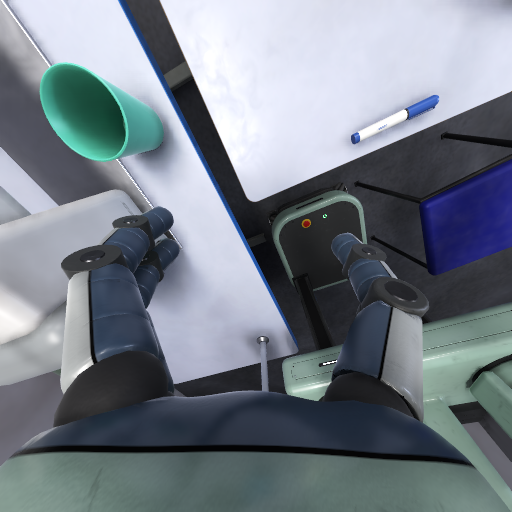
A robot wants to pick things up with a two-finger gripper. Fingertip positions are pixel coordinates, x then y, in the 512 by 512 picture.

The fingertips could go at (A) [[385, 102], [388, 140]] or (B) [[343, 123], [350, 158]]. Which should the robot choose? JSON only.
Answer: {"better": "A", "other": "slips"}

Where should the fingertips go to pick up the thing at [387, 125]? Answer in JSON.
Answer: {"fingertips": [[389, 107], [390, 132]]}

